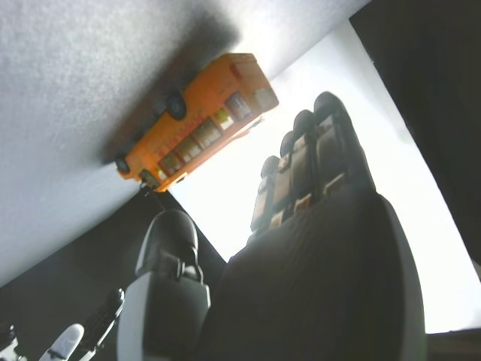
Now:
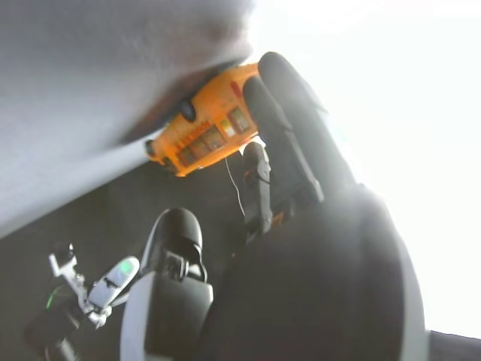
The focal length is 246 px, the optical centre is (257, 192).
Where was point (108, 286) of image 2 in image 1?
[52, 357]
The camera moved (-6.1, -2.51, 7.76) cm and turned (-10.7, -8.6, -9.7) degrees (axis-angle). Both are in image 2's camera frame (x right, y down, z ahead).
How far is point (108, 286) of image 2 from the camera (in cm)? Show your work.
Same point in image 1: (52, 357)
Lens distortion: too large to triangulate
Depth by eye ≈ 46.0 cm
